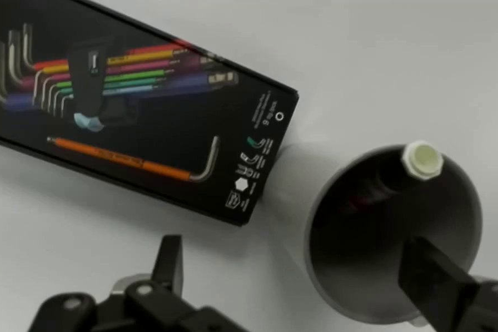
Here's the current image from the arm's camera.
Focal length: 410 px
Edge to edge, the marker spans 1.5 cm.
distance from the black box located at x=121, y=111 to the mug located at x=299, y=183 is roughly 11.5 cm
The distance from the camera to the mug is 20.5 cm.
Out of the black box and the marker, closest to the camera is the marker.
